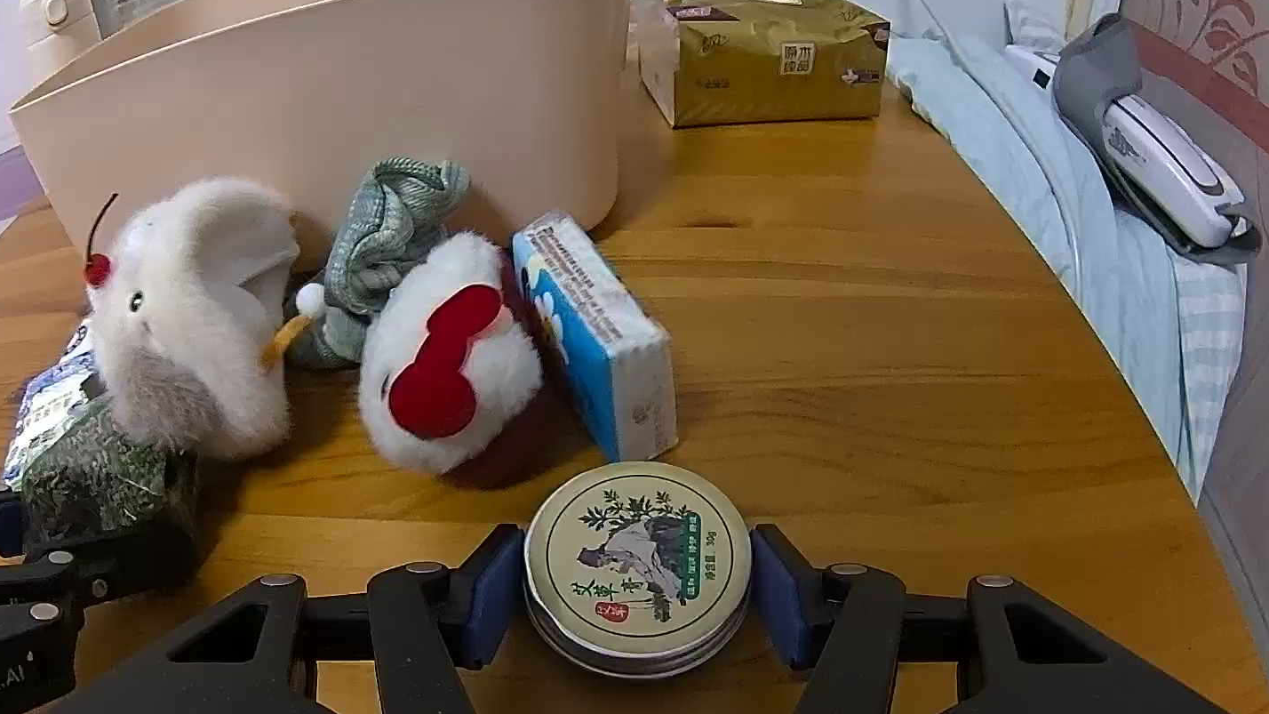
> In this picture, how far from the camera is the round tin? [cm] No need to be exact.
approximately 13 cm
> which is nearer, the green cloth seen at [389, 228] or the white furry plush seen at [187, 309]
the white furry plush
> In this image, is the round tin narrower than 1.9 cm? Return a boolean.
false
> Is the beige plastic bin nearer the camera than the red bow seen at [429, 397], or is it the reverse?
the red bow
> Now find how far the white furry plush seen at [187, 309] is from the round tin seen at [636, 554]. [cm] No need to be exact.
approximately 14 cm
